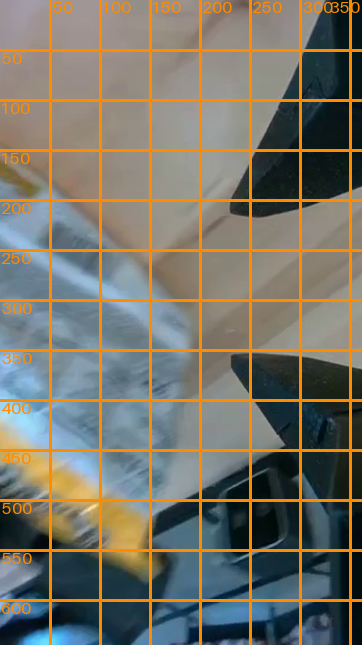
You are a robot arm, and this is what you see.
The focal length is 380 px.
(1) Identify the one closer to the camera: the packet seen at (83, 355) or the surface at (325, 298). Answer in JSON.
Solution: {"value": "packet seen at (83, 355)"}
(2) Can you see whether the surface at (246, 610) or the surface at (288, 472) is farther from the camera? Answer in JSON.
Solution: {"value": "surface at (246, 610)"}
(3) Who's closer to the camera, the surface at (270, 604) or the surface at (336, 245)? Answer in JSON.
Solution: {"value": "surface at (336, 245)"}
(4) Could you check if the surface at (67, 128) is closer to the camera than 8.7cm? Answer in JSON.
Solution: {"value": false}
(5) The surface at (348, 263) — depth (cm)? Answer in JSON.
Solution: {"value_cm": 16.7}
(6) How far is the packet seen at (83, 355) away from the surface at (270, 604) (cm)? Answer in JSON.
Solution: {"value_cm": 279.3}
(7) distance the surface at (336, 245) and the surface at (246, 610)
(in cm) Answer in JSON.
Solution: {"value_cm": 284.1}
